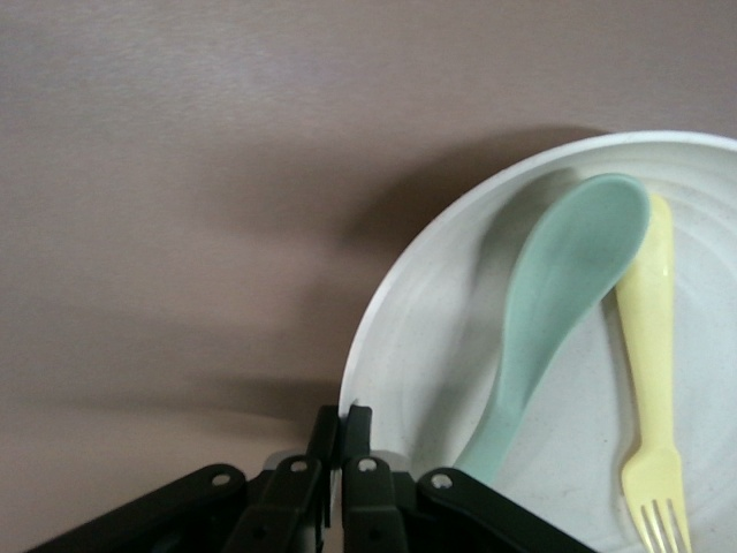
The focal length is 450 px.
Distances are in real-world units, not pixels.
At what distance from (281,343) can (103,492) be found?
99mm

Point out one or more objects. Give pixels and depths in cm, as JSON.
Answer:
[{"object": "plate", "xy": [426, 334], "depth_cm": 16.4}, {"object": "spoon", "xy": [553, 311], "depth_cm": 15.2}]

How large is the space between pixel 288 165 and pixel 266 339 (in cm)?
6.3

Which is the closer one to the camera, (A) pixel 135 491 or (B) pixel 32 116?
(B) pixel 32 116

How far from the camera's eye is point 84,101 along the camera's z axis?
0.14 m

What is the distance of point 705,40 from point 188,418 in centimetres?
22.6

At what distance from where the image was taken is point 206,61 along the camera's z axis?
0.447 feet

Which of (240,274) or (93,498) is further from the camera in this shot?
(93,498)

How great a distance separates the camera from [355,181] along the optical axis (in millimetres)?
151

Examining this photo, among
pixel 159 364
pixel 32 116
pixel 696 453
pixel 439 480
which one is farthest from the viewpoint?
pixel 696 453

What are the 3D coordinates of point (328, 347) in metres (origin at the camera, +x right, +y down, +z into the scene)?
(-0.016, 0.025, 0.168)

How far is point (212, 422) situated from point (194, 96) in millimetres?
118

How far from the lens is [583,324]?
167mm

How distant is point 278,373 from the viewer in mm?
170

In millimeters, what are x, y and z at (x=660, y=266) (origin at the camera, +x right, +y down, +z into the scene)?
(100, -5, 154)

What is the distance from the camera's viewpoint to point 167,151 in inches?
5.63

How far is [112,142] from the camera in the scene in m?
0.14

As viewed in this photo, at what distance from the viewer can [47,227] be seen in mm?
147
